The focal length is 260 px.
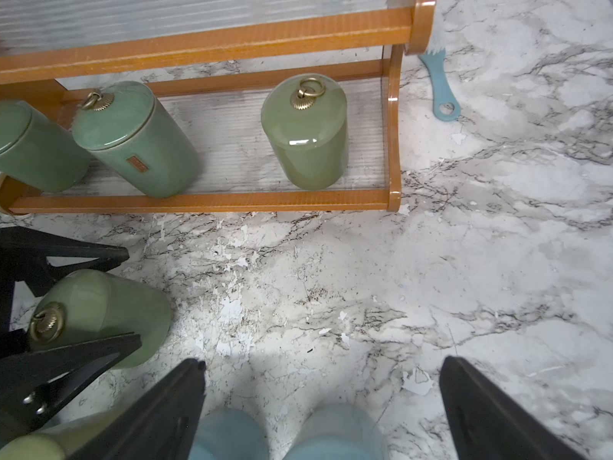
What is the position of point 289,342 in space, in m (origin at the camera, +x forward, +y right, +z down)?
(0.252, -0.015, 0.102)

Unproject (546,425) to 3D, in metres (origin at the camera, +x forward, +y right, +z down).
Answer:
(0.197, 0.190, 0.145)

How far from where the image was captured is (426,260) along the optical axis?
25.4 cm

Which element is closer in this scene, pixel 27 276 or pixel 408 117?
pixel 27 276

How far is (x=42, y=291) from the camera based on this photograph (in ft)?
0.71

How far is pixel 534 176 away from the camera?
0.857 ft

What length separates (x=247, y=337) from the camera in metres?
0.26

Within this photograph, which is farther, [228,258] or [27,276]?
[228,258]

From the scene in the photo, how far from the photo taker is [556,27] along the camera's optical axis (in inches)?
12.45

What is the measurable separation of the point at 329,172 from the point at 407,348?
168mm

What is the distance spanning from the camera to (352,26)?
15.3 centimetres

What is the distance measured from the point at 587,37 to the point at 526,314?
0.34 metres

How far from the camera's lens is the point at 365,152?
299 millimetres

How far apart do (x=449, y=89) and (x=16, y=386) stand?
0.45 meters

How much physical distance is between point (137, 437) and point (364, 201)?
0.23 meters

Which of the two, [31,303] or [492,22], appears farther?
[492,22]

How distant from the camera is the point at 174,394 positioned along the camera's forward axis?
0.08 meters

